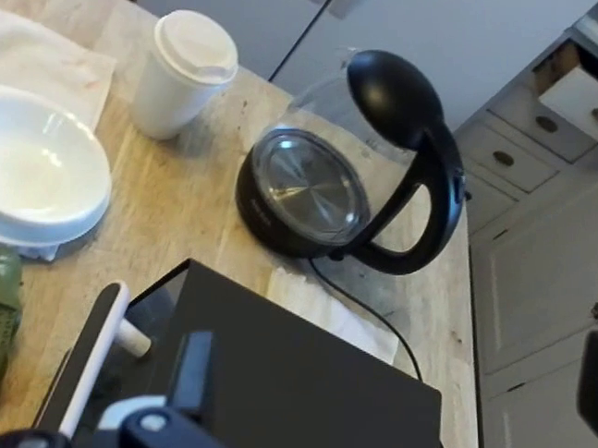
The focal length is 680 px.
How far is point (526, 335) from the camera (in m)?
2.056
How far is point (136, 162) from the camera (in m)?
0.706
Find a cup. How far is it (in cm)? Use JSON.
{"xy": [189, 70], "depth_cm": 65.1}
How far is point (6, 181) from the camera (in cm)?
58.6
